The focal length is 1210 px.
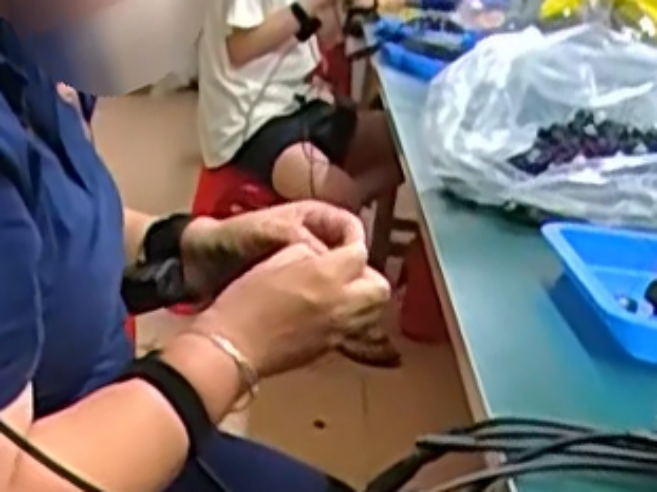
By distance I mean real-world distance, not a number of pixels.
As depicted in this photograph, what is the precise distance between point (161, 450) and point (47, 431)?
0.239 ft

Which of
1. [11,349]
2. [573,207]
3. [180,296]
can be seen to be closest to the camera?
[11,349]

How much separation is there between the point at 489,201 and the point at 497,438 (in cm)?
57.0

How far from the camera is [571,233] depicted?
39.98 inches

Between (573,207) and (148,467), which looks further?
(573,207)

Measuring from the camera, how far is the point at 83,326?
2.692 feet

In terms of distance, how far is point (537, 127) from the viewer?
51.47 inches

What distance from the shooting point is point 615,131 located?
4.355 ft

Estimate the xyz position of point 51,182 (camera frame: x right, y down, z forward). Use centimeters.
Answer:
(-17.2, -3.9, 74.9)

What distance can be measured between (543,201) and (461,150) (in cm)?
9.0

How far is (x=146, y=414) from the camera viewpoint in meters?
0.764

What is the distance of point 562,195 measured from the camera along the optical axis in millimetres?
1121

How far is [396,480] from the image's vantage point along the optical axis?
0.636 m

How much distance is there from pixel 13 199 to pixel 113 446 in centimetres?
17.5

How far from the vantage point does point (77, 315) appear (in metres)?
0.808

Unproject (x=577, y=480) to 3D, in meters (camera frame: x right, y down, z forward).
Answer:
(0.121, 0.114, 0.589)

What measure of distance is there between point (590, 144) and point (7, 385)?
778 mm

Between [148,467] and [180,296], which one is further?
[180,296]

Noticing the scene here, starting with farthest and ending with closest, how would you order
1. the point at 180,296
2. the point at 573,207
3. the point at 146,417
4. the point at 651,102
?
the point at 651,102 > the point at 573,207 > the point at 180,296 > the point at 146,417

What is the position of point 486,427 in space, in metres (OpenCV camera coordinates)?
(0.083, 0.095, 0.634)

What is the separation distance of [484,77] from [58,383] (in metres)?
0.598

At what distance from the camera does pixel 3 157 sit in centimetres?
67.3

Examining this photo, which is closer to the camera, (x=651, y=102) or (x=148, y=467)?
(x=148, y=467)
